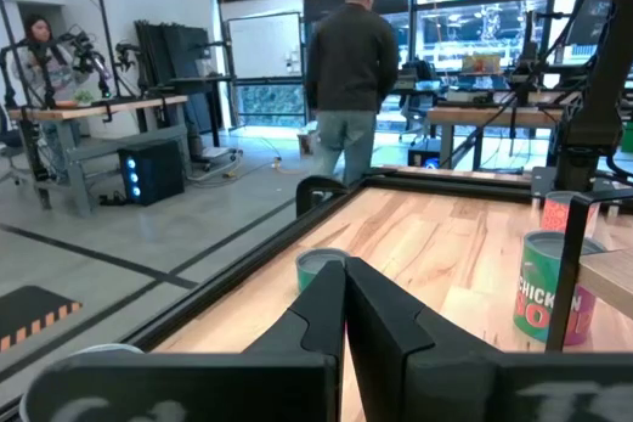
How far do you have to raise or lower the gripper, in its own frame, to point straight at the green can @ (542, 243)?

10.2cm down

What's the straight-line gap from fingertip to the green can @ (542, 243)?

33.4cm

